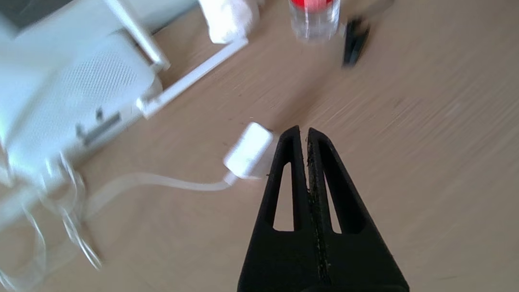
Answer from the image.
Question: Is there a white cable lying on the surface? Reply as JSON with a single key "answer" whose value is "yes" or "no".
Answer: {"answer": "yes"}

Question: At what distance from the camera does the adapter at (249, 151) appear in centimeters? Roughly is fine.
Answer: 33 cm

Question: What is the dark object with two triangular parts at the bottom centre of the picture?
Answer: the robot's gripper fingers

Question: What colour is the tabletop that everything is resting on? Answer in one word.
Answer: Brown

